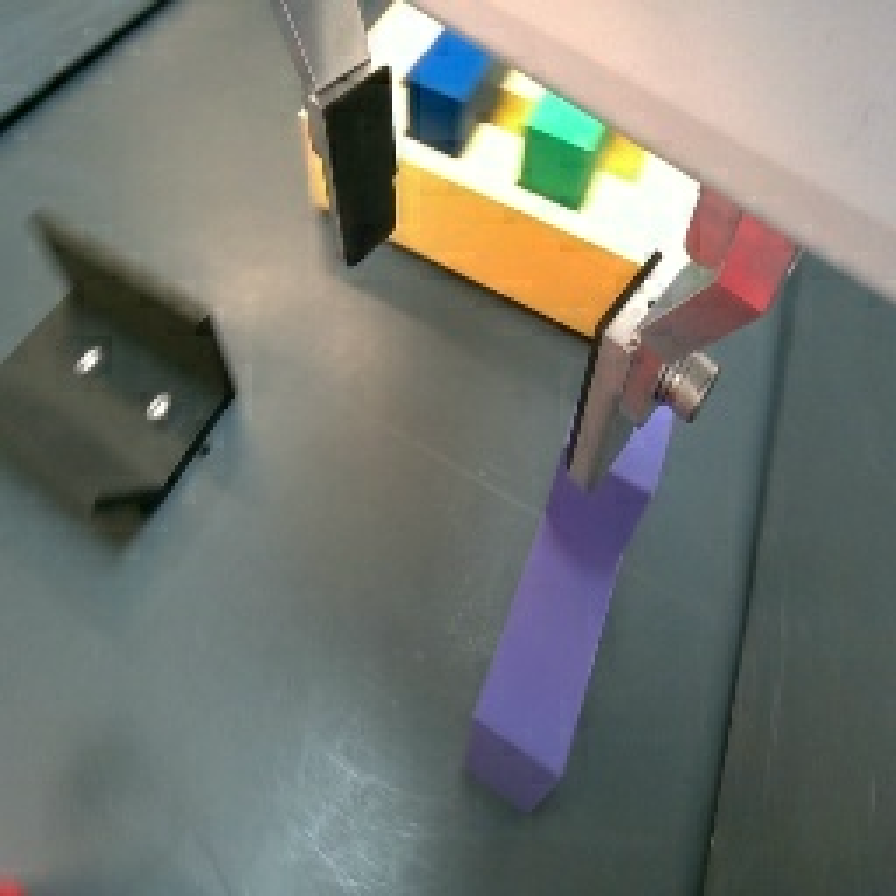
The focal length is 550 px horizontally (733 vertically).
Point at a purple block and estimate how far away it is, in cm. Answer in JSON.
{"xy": [530, 701], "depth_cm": 17.5}
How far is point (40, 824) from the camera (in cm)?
21.4
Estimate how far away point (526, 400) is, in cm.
31.0
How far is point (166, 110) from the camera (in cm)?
41.6
